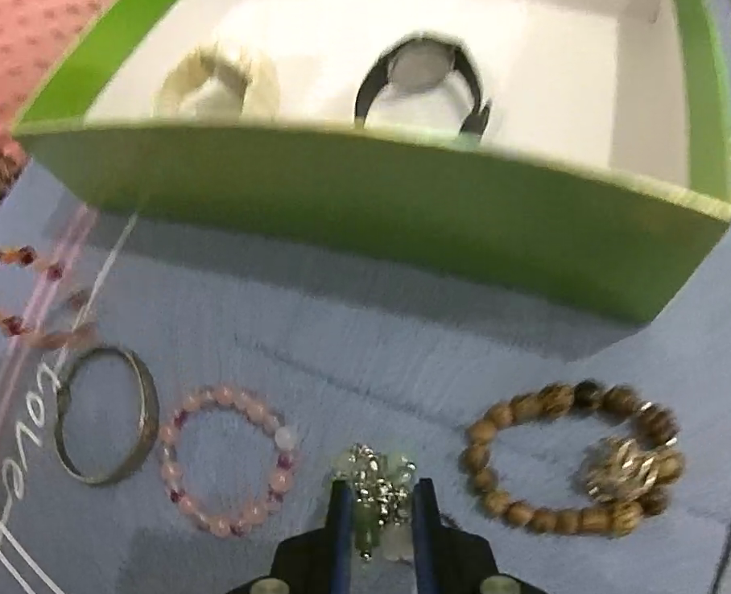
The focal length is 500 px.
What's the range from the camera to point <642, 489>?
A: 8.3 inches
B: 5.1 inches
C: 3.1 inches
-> B
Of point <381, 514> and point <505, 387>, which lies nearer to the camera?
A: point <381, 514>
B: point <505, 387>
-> A
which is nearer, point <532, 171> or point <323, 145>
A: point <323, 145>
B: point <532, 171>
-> B
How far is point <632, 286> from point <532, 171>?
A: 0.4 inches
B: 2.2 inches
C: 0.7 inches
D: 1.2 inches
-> B
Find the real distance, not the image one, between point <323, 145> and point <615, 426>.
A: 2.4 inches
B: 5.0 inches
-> B
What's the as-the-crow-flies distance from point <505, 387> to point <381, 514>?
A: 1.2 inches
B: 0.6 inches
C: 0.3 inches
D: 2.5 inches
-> D
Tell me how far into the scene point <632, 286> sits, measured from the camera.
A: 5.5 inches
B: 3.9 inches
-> A
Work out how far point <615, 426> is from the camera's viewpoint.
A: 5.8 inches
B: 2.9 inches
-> A
